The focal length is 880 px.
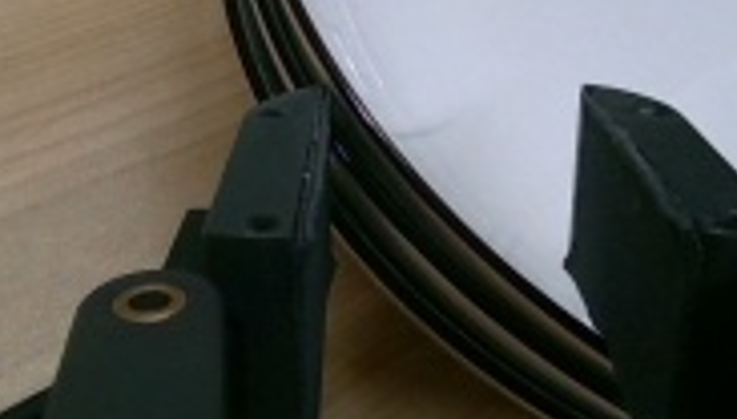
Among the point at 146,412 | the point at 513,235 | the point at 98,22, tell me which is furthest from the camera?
the point at 98,22

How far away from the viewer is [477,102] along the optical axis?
0.148 metres

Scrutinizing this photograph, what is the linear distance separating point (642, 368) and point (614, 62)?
0.340 ft

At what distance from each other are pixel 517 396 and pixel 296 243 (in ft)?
0.146

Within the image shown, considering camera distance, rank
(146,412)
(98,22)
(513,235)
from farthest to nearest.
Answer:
(98,22) > (513,235) > (146,412)

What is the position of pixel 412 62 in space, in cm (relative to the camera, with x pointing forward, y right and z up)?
(14.3, 0.7, 2.4)

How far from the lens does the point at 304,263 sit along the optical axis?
7.1 cm

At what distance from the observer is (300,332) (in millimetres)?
72

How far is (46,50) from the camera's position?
0.487 ft

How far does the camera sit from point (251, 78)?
10.5 centimetres

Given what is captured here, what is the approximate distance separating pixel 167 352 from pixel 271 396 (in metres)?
0.014

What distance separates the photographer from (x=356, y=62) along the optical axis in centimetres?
13.1

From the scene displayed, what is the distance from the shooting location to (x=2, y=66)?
0.474ft

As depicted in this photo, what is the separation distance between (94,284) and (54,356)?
1.2 centimetres

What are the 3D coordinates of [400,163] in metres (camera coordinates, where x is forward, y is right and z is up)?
(0.093, 0.003, 0.005)

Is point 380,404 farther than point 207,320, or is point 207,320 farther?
point 380,404

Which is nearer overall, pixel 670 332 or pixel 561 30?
pixel 670 332

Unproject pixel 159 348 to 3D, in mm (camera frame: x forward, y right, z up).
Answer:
(64, -15, -10)

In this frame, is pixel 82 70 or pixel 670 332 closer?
pixel 670 332

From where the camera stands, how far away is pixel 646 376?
7.8 cm

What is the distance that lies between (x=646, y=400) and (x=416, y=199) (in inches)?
1.17

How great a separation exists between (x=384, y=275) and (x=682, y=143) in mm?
36

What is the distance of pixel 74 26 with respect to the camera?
15.2 cm
